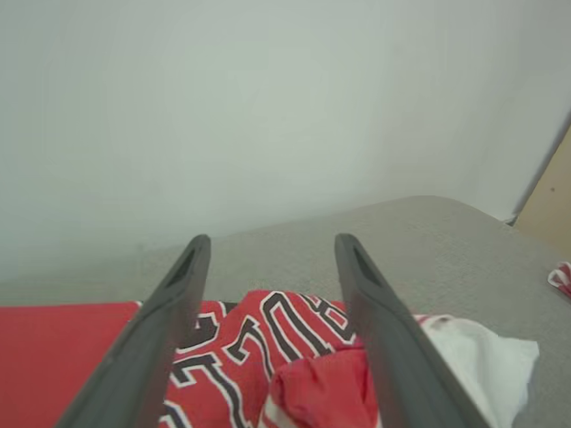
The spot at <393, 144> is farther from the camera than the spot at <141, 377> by fifty-eight centimetres.
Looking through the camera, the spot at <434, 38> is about fifty-six centimetres away.
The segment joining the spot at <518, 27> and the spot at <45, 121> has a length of eighty-six centimetres.
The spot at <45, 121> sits thirty-two centimetres from the camera.
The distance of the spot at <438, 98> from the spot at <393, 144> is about thirteen centimetres.
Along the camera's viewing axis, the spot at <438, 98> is sixty-four centimetres out.
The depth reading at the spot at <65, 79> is thirty-two centimetres.
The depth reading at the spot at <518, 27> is sixty-seven centimetres.
